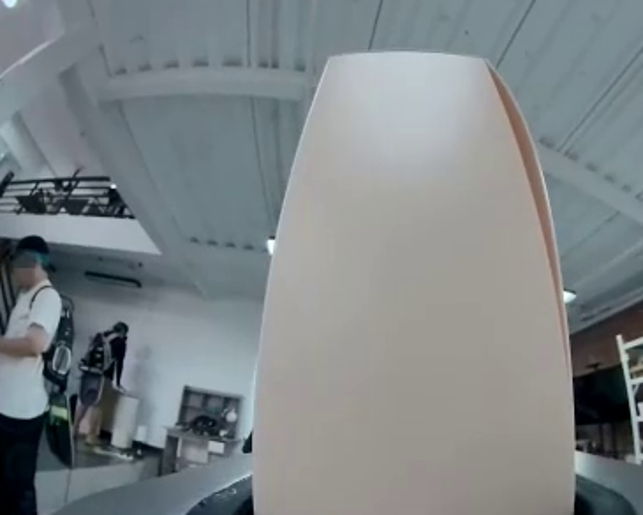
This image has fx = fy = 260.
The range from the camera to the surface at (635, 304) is six feet.
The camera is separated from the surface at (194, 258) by twelve feet.
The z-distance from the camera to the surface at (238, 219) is nine feet.
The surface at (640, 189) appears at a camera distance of four feet.
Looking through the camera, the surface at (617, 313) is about seven feet away.
